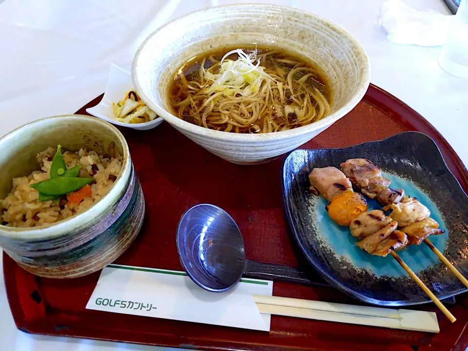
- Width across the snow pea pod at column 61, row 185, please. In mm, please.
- around 12 mm
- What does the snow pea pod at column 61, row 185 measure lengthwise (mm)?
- around 44 mm
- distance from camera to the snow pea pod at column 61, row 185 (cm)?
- around 30.5 cm
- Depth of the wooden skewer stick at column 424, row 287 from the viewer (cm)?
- around 29.1 cm
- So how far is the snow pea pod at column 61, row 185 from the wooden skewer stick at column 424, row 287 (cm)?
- around 25.8 cm
